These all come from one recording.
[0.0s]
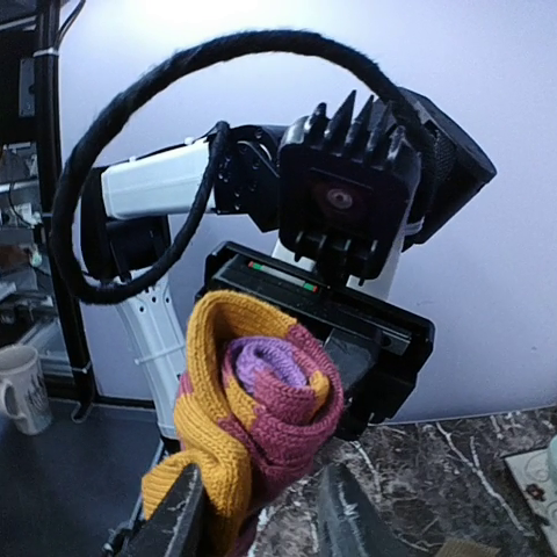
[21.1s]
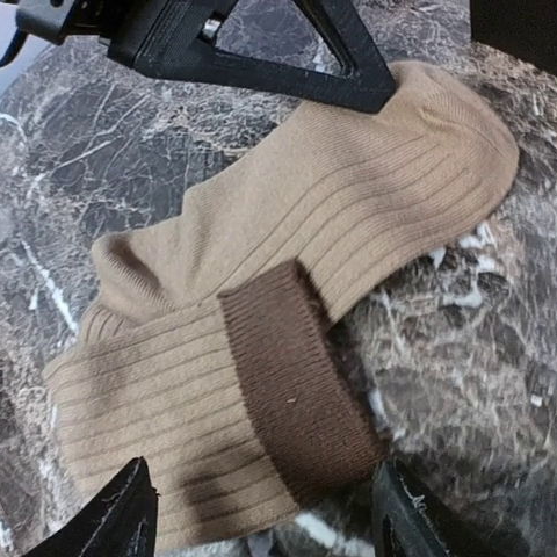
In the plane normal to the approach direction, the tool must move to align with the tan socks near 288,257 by 0.6 centimetres to the right and 4.1 centimetres up.
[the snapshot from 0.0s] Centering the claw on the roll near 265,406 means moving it 0.0 centimetres to the left and 2.0 centimetres up.
